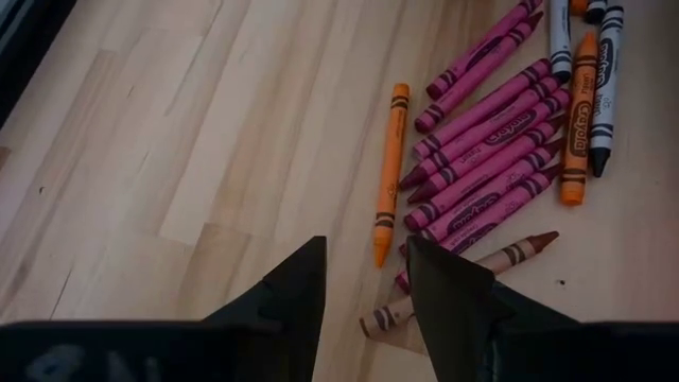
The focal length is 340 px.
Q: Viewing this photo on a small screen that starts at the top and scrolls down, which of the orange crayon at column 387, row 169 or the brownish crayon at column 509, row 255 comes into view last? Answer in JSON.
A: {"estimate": "the brownish crayon"}
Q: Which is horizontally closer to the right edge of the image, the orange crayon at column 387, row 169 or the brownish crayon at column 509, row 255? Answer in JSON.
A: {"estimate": "the brownish crayon"}
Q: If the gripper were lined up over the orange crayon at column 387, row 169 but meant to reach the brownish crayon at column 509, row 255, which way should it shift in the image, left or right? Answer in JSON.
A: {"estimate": "right"}
